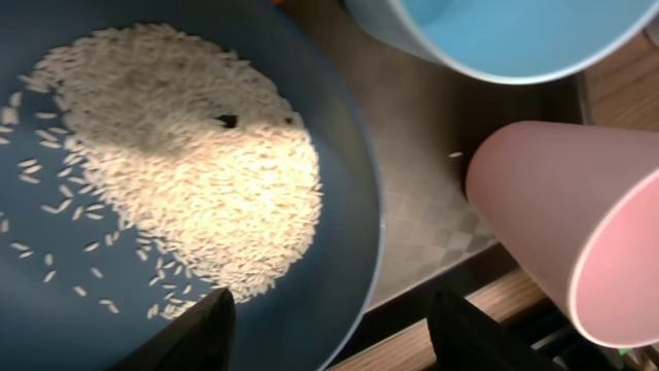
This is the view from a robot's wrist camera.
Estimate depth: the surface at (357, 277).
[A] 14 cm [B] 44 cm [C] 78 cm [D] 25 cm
A
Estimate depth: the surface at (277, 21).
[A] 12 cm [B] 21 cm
A
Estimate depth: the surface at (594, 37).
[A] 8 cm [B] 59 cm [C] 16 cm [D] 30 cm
A
